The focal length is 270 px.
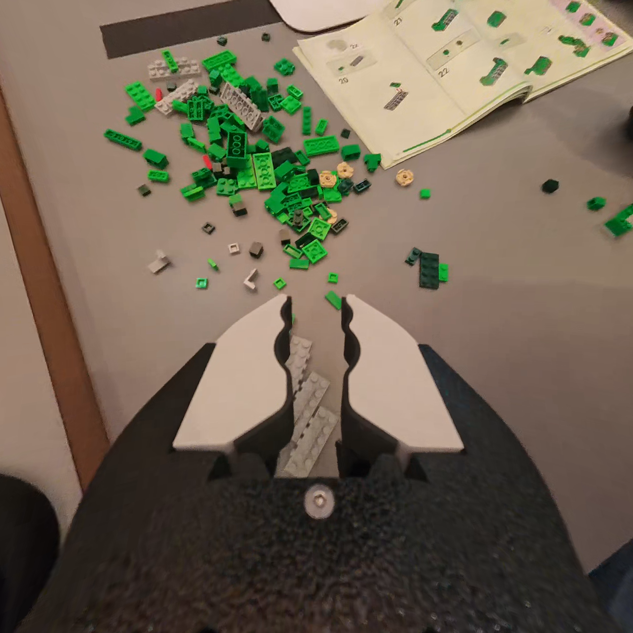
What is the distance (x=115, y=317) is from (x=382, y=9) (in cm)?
42.4

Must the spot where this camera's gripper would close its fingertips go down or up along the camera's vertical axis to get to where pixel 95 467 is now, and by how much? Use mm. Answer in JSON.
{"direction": "down", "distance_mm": 100}

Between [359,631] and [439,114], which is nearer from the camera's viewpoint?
[359,631]

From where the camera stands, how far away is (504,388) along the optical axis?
8.37 inches

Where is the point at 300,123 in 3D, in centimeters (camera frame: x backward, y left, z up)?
(-26.3, 1.6, 19.1)

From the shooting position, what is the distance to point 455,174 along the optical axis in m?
0.26

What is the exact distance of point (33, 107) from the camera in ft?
0.79

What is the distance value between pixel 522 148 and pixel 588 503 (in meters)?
0.33

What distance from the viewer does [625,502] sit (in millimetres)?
197

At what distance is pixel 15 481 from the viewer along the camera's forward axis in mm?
144

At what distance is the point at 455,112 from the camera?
0.27 meters

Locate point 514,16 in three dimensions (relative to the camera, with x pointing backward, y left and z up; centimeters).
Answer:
(-32.9, -24.5, 37.1)

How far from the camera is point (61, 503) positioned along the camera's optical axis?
0.14 meters

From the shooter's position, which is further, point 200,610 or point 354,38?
point 354,38

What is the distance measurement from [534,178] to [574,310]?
5.46 inches

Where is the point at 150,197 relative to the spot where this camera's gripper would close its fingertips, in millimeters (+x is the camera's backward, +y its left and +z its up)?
(-85, 144, 94)

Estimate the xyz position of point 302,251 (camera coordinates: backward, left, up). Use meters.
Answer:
(-0.224, 0.012, 0.055)

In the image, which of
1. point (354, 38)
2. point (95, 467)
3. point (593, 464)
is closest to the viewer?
point (95, 467)

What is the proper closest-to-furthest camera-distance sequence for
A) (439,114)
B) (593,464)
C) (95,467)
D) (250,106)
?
(95,467), (593,464), (250,106), (439,114)

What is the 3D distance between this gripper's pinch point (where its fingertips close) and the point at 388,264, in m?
0.11

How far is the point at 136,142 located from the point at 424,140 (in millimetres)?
273

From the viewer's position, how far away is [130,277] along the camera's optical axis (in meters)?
0.21

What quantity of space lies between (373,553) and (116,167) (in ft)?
1.03

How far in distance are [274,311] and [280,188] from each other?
0.544ft

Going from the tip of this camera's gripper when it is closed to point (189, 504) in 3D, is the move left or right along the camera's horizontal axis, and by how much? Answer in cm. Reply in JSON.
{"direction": "left", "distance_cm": 2.4}

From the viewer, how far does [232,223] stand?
0.753ft
